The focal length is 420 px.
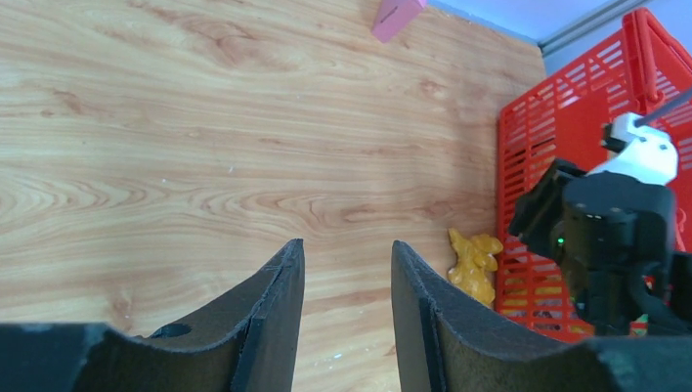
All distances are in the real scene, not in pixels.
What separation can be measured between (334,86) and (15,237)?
1.162 feet

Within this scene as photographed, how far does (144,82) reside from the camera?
0.392 m

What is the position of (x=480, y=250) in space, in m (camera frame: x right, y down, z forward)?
(0.182, 0.074, 0.568)

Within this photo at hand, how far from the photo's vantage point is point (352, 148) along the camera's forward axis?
515 millimetres

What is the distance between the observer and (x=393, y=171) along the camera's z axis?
0.543 meters

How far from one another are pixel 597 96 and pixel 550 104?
0.076 meters

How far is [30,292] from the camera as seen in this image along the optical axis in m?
0.307

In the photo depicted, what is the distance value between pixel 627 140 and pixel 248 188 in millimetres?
351

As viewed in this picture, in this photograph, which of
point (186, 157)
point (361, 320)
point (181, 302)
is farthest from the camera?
point (361, 320)

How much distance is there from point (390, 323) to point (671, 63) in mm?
533

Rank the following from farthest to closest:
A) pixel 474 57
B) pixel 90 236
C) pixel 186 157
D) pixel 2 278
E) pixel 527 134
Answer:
1. pixel 474 57
2. pixel 527 134
3. pixel 186 157
4. pixel 90 236
5. pixel 2 278

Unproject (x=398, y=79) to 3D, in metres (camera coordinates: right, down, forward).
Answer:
(0.073, -0.163, 0.593)

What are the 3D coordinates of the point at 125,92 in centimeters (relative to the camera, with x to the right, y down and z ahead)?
(-19.8, -9.3, 38.1)

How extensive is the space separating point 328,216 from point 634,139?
0.300m

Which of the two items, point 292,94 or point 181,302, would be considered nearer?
point 181,302

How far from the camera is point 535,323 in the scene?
0.512 metres

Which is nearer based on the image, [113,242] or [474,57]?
[113,242]

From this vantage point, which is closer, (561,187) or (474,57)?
(561,187)

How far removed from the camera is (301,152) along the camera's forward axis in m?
0.471

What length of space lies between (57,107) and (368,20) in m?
0.401

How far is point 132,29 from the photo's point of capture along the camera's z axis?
0.398 meters

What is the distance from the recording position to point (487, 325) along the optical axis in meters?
0.078

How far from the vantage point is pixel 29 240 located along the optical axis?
0.314 m
